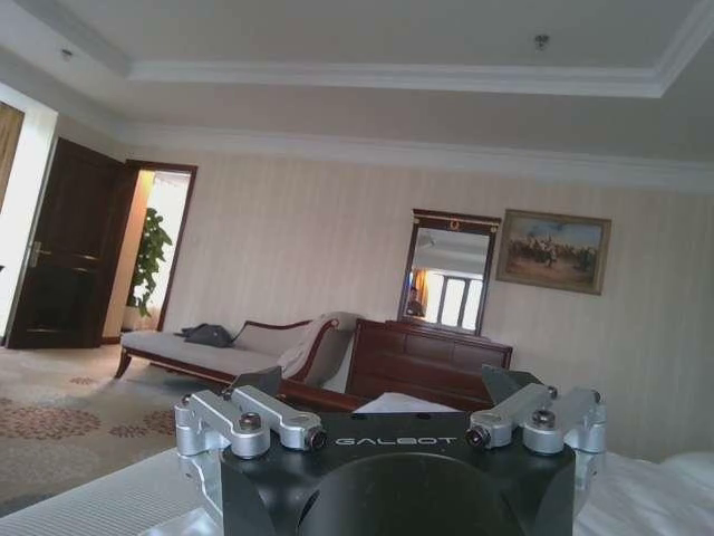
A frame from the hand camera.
<question>i need the depth for the spot at (308,208)
Answer in centimeters.</question>
<answer>402 cm</answer>
<question>Give me the direct distance from the spot at (395,385) to the spot at (308,208). Answer in centimeters.</question>
<answer>179 cm</answer>
<question>What's the depth to the spot at (54,289) in centimeters?</question>
<answer>410 cm</answer>
<question>I want to know how far the spot at (54,289) is from the spot at (412,317). Answer in centimeters.</question>
<answer>334 cm</answer>
<question>I'd like the distance from the camera to the spot at (325,267). Answer in centimeters.</question>
<answer>391 cm</answer>
<question>Which has the larger distance to the camera, the spot at (386,132) or the spot at (112,459)?</question>
<answer>the spot at (386,132)</answer>
<question>Estimate depth: the spot at (395,385). Answer in centimeters.</question>
<answer>316 cm</answer>
